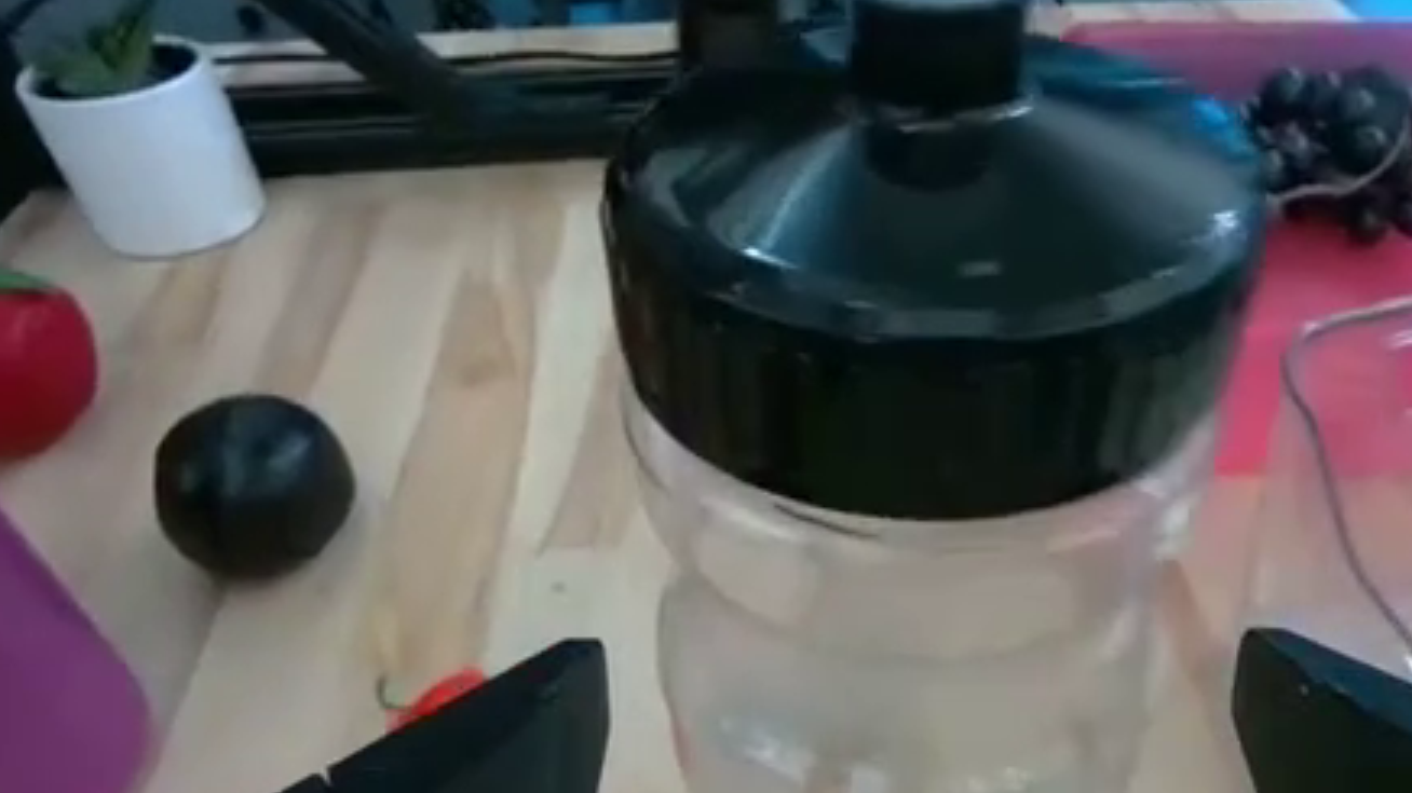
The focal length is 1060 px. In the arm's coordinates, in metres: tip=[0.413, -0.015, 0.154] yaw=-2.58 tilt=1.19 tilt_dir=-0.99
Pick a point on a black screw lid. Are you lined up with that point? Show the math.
Black screw lid: pixel (1041, 354)
Going straight down, the gripper lands at: (947, 690)
Error right in the picture ≈ 0.007 m
Error up in the picture ≈ -0.001 m
Picture right, in the arm's axes = (cos(yaw), sin(yaw)) = (cos(-2.58), sin(-2.58)) = (-0.846, -0.533)
Picture up, in the arm's axes = (-sin(yaw), cos(yaw)) = (0.533, -0.846)
Move = error right × picture right + error up × picture up = 0.007 × (-0.846, -0.533) + (-0.001) × (0.533, -0.846) = (-0.006, -0.003) m
New position = tip + move = (0.413, -0.015) + (-0.006, -0.003) = (0.407, -0.018) m
Distance to move = √((-0.006)² + (-0.003)²) = 0.007 m
Lined up (within 0.02 m)? 0.007 < 0.02, so yes
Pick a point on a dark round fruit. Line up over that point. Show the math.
Dark round fruit: pixel (250, 461)
Going straight down, the gripper lands at: (947, 690)
Error right in the picture ≈ -0.197 m
Error up in the picture ≈ 0.176 m
Picture right, in the arm's axes = (cos(yaw), sin(yaw)) = (cos(-2.58), sin(-2.58)) = (-0.846, -0.533)
Picture up, in the arm's axes = (-sin(yaw), cos(yaw)) = (0.533, -0.846)
Move = error right × picture right + error up × picture up = -0.197 × (-0.846, -0.533) + 0.176 × (0.533, -0.846) = (0.260, -0.044) m
New position = tip + move = (0.413, -0.015) + (0.260, -0.044) = (0.673, -0.059) m
Distance to move = √(0.260² + (-0.044)²) = 0.264 m
Lined up already (within 0.02 m)? 0.264 ≥ 0.02, so no
